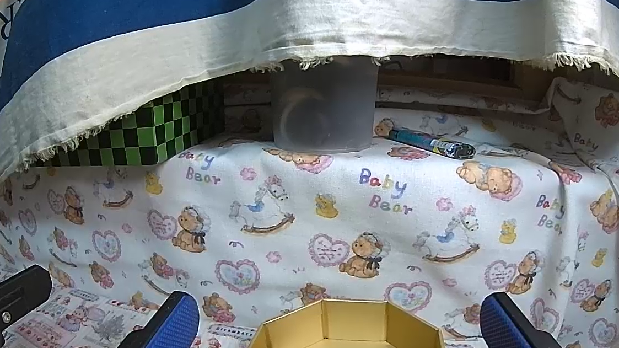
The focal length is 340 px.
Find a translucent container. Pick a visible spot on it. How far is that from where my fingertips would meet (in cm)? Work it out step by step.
Where the fingertips would meet: at (343, 288), depth ~ 12.9 cm
Translucent container: at (323, 106), depth ~ 22.4 cm
Forward = object depth - fingertip depth = 22.4 - 12.9 = 9.5 cm
Right of the fingertips ~ -1.3 cm
Down from the fingertips ~ -9.7 cm
Distance = sqrt(forward**2 + right**2 + down**2) = sqrt(9.5**2 + (-1.3)**2 + (-9.7)**2) = 13.6 cm
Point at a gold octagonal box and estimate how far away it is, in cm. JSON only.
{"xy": [378, 343], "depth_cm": 23.8}
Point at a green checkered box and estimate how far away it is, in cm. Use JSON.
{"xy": [182, 118], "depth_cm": 23.0}
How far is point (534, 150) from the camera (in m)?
0.283
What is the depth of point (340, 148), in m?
0.233
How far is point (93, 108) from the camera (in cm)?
14.5
